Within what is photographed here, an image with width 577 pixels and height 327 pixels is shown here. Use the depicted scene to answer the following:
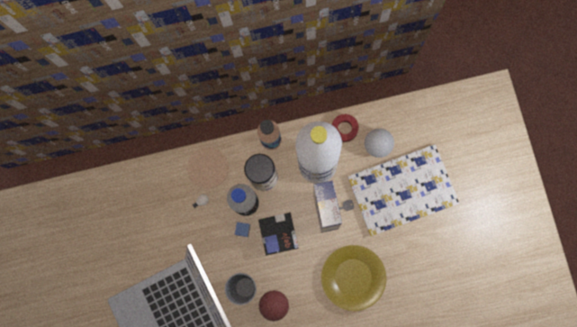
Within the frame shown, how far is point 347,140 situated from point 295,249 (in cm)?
27.5

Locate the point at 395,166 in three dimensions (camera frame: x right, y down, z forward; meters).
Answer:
(0.243, 0.006, 1.325)

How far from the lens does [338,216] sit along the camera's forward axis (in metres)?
1.136

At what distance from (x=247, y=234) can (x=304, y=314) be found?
218 millimetres

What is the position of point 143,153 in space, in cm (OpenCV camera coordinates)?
(-58.1, -3.9, 233.9)

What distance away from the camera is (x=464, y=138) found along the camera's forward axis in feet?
4.414

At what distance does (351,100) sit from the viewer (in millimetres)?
2343

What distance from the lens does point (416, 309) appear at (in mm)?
1281

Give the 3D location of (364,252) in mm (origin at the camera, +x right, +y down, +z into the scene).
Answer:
(169, 199, 1296)

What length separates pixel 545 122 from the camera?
2.295 meters

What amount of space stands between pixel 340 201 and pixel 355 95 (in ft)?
3.560

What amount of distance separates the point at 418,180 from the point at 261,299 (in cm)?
43.8

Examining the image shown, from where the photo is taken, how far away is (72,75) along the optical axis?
1625mm

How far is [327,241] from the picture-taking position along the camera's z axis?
1316 mm

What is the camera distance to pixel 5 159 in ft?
7.312

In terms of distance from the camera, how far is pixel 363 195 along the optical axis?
51.82 inches

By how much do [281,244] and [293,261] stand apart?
0.053 meters
